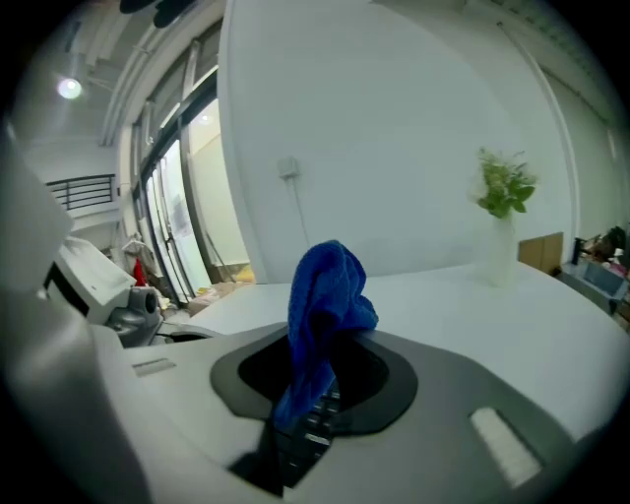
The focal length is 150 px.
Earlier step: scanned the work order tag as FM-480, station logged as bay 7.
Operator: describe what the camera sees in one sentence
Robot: A fisheye view of a gripper with a blue cloth in front of a white table, with leafy greenery against a white wall and a tall glass door to the left.
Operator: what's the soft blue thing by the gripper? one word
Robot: Cloth
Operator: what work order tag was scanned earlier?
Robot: Tag FM-480
Operator: Please report the distance between the lens and the spot at pixel [409, 258]. Give it in inches. Just the number.
Robot: 22.7
Operator: I'd like the distance from the camera to the blue cloth near [324, 286]. Give it in inches. Just the number.
Robot: 3.2
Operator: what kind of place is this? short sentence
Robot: It's an indoor room with white walls and tall dark-framed glass doors.
